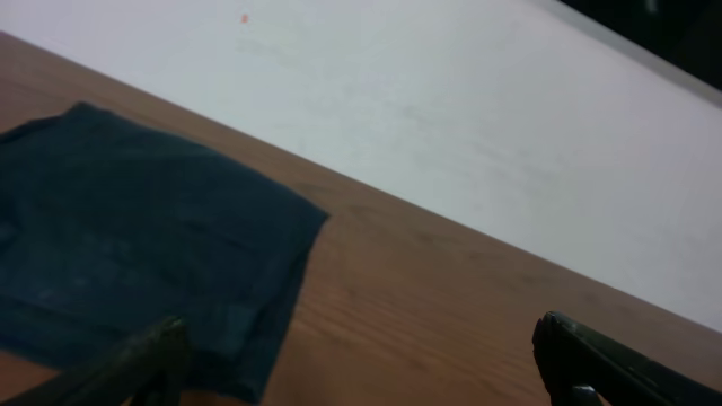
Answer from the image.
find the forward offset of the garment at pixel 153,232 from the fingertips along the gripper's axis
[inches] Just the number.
6.7
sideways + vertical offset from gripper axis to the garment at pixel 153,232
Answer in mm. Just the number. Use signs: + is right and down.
-161, 71
